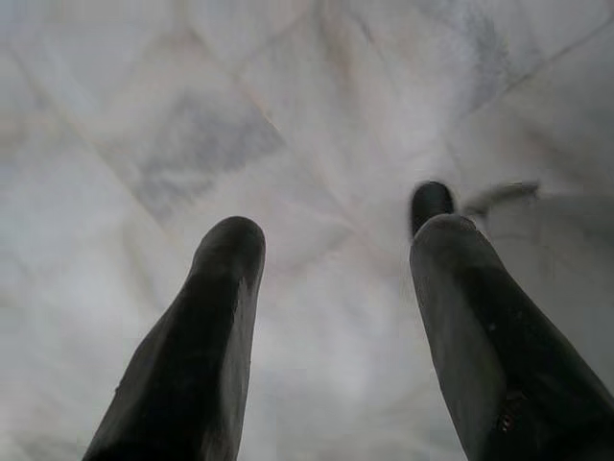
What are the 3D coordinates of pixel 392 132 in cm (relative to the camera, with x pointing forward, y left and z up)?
(56.5, -12.5, 14.7)

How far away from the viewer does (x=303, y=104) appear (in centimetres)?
57.1

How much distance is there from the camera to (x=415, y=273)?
0.348ft

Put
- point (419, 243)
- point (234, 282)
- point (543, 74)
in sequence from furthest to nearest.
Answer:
1. point (543, 74)
2. point (419, 243)
3. point (234, 282)

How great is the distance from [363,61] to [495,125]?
0.696 ft

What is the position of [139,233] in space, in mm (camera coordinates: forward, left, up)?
(644, 282, -2)

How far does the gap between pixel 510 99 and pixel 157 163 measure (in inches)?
21.51

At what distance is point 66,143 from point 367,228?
51.3 centimetres

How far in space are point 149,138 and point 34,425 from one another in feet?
2.257

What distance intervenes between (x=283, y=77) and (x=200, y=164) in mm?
189

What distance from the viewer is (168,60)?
1.900 feet

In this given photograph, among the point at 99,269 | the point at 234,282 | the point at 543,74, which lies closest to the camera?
the point at 234,282

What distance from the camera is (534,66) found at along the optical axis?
54.1 cm

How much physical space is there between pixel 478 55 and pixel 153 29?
482mm

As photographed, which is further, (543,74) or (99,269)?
(99,269)

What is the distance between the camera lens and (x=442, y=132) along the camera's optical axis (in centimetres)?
55.8

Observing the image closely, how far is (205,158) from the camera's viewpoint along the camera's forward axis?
617mm

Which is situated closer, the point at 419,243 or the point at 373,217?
the point at 419,243

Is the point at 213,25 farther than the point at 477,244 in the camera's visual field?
Yes

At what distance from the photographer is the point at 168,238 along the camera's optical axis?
2.098 ft

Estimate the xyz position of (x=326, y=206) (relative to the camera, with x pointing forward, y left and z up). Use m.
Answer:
(0.612, -0.030, 0.042)

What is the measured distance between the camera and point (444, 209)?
0.564 meters

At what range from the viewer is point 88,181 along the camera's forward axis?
2.088 ft
